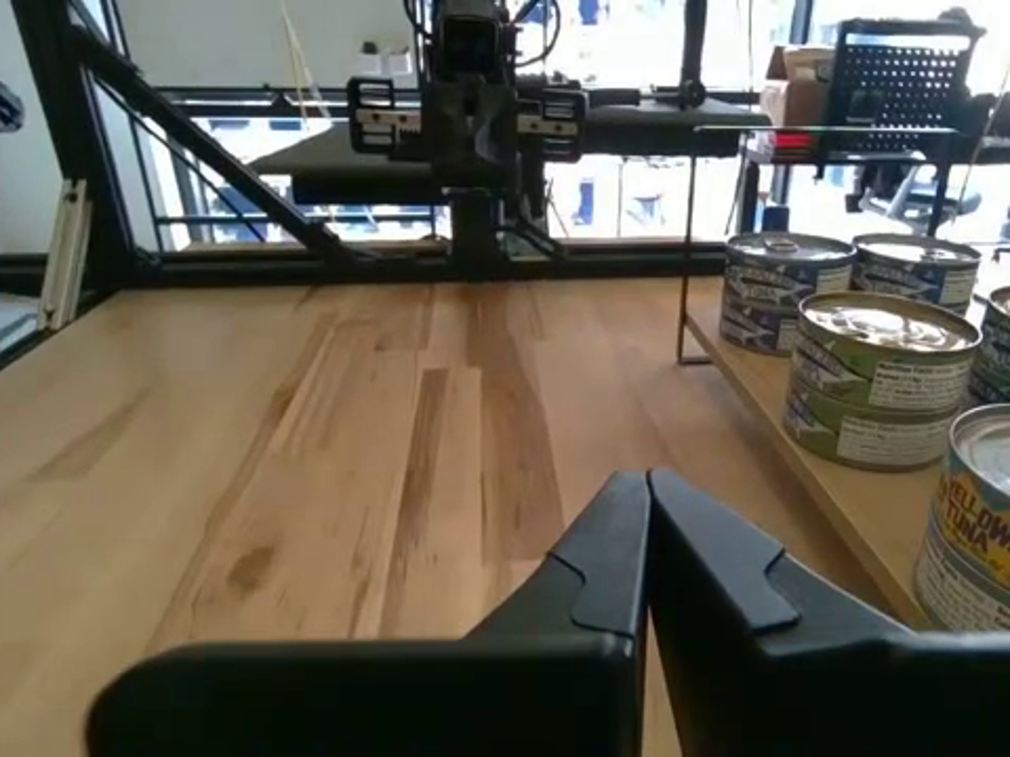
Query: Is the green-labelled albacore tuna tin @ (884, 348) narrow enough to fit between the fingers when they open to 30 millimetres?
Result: no
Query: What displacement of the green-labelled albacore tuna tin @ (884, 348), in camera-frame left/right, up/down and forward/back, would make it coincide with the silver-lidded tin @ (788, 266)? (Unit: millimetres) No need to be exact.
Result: 7 millimetres to the left, 58 millimetres up, 126 millimetres forward
